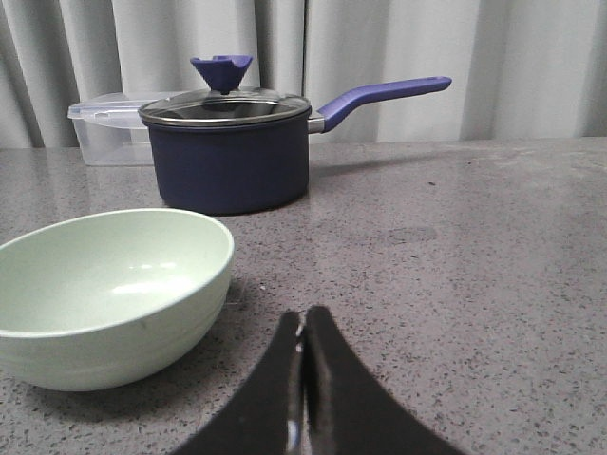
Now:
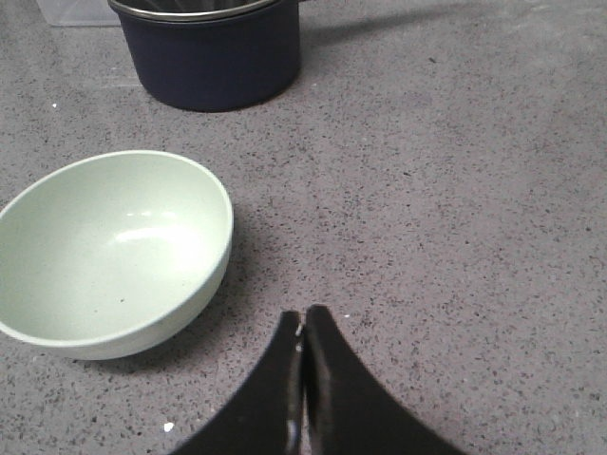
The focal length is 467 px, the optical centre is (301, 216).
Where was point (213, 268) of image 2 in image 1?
[207, 281]
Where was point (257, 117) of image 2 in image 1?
[267, 219]
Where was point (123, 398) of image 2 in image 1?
[81, 446]
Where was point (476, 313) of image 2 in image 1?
[505, 368]
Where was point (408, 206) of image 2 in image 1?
[418, 280]
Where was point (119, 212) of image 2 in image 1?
[118, 273]
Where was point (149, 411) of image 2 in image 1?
out of view
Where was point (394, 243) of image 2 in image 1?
[406, 309]
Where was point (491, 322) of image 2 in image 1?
[524, 376]
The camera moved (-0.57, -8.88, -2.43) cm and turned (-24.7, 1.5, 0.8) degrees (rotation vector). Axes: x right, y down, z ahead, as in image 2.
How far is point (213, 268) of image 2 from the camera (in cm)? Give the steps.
Match in image 1: (207, 281)
Lens distortion: small
Corrected for the turn = (207, 281) rotated by (24.7, -1.5, -0.8) degrees = (190, 76)
Disparity in y = 76 - 268 = -192 px
Pixels from centre = 76 - 216 = -140 px
Depth = (focal length · move down - pixels from centre · move ahead) / disparity = (467 · (-8.88) - (-140) · (-2.43)) / (-192) = (-4146.96 - 340.2) / (-192) = -4487.16 / (-192) = 23.4 cm
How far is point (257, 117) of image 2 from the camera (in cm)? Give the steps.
Match in image 1: (267, 219)
Lens distortion: small
Corrected for the turn = (267, 219) rotated by (24.7, -1.5, -0.8) degrees = (249, 5)
Disparity in y = 5 - 117 = -112 px
Pixels from centre = 5 - 216 = -211 px
Depth = (focal length · move down - pixels from centre · move ahead) / disparity = (467 · (-8.88) - (-211) · (-2.43)) / (-112) = (-4146.96 - 512.73) / (-112) = -4659.69 / (-112) = 41.6 cm
